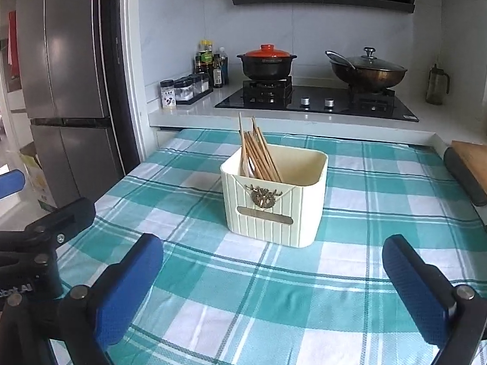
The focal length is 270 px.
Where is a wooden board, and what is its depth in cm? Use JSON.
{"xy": [482, 158], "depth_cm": 53.0}
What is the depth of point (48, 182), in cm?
128.6
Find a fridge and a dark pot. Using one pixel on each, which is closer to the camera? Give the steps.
Fridge: pixel (58, 31), depth ≈ 80.1 cm
Dark pot: pixel (258, 68), depth ≈ 103.5 cm
Comparison: 80.1 < 103.5
Answer: fridge
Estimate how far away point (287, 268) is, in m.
0.39
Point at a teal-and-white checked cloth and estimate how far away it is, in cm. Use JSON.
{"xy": [244, 326], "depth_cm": 29.3}
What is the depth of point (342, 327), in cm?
28.6
